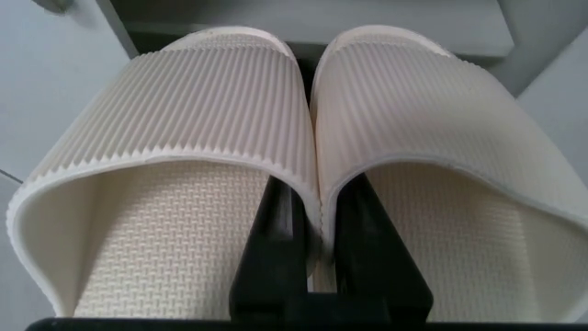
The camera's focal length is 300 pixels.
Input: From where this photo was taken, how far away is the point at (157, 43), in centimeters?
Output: Roughly 29.9 cm from the viewpoint.
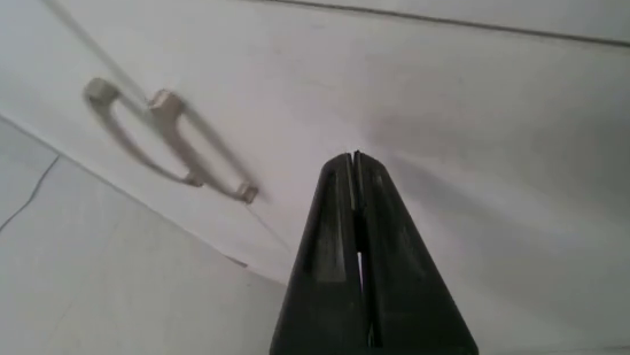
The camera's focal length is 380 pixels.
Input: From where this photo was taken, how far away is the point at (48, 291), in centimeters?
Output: Roughly 109.0 cm from the viewpoint.
